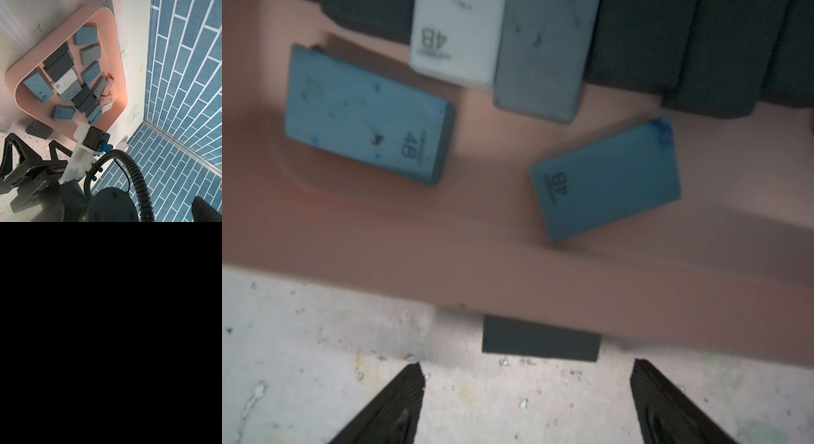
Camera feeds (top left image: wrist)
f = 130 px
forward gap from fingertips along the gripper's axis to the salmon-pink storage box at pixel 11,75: 107 mm.
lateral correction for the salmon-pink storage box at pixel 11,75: Left.
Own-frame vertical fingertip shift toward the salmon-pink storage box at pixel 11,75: Up.
